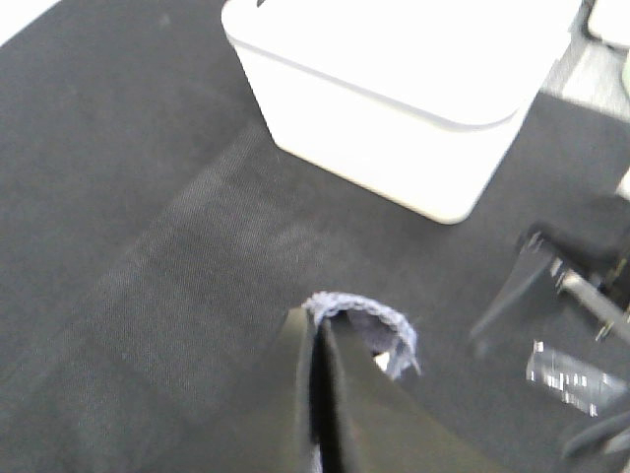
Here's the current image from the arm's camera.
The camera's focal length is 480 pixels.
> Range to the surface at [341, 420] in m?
0.074 m
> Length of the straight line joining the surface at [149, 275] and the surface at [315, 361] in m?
0.590 m
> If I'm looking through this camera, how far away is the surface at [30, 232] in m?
0.704 m
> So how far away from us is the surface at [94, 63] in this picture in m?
0.877 m
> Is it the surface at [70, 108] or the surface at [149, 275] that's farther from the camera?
the surface at [70, 108]
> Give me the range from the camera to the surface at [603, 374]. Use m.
0.508 m
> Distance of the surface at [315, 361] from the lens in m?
0.099 m
